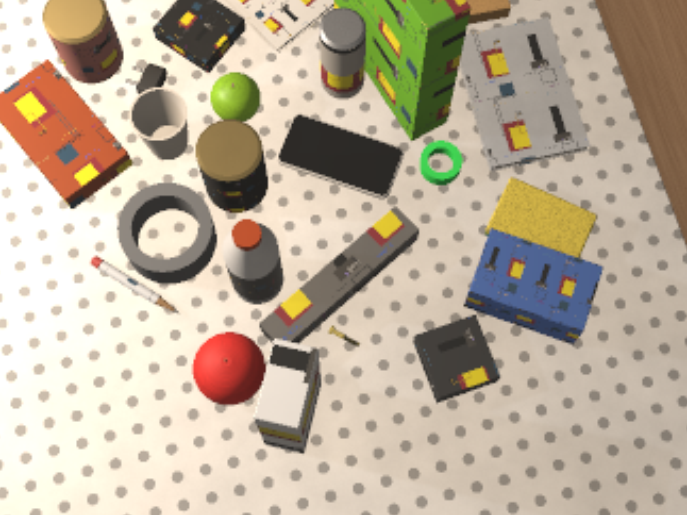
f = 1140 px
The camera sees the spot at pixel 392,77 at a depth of 4 feet.
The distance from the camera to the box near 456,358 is 4 feet.
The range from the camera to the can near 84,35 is 4 feet.
